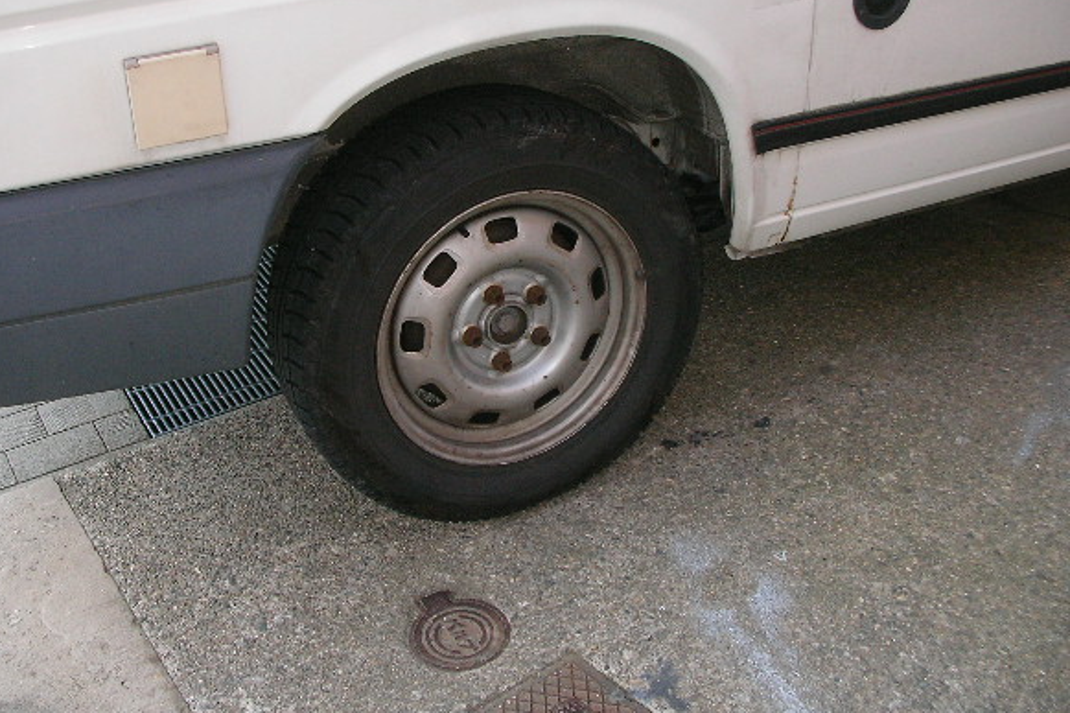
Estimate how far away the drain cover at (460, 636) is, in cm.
172.5
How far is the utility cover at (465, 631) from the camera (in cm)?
172.5
